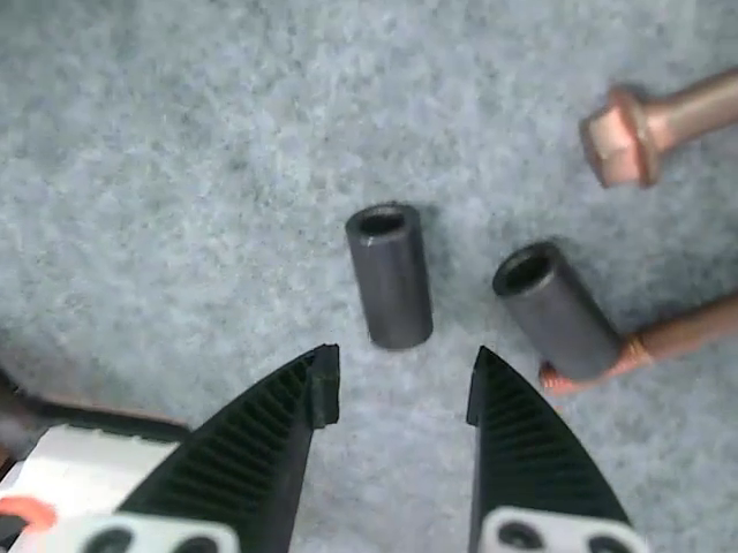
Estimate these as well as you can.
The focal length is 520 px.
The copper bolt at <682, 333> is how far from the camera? 5.1 inches
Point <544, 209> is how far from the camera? 5.0 inches
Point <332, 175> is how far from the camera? 5.1 inches
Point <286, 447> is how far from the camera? 3.8 inches
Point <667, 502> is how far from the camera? 7.1 inches
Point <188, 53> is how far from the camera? 4.6 inches
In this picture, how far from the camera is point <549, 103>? 4.4 inches
